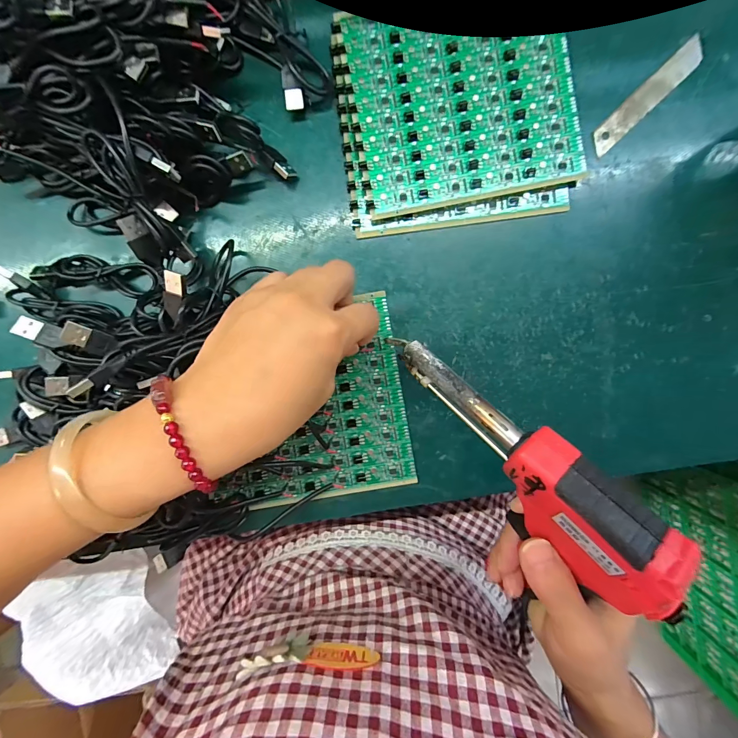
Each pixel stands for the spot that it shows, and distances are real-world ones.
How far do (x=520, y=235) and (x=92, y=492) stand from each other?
29.4cm

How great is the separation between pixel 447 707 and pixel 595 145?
359mm

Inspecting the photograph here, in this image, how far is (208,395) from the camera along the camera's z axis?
6.65 inches

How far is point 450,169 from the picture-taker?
24.6 centimetres

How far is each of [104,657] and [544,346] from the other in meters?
0.668

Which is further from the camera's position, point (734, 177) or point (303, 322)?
point (734, 177)

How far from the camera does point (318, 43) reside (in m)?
0.251

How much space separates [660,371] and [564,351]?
2.78 inches

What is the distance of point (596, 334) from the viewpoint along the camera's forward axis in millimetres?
257

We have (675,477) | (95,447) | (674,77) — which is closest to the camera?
(95,447)

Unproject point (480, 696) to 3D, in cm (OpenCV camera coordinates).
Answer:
(5.8, 17.1, 18.3)

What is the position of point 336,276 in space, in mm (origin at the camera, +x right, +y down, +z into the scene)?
(-19, -53, 201)

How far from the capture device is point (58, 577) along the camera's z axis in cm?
48.9

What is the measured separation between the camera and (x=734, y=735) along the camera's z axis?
113.7 centimetres

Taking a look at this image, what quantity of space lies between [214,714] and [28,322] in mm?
241

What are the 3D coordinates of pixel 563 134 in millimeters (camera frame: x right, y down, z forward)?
(136, -164, 245)

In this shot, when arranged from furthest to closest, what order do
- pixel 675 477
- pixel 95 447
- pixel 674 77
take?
pixel 675 477 > pixel 674 77 > pixel 95 447

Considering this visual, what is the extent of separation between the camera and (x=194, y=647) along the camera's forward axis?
0.236m

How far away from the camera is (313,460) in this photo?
0.260 m

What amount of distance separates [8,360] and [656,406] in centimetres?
48.2

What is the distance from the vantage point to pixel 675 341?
255mm

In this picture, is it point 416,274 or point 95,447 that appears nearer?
point 95,447

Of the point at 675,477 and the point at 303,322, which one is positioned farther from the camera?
the point at 675,477
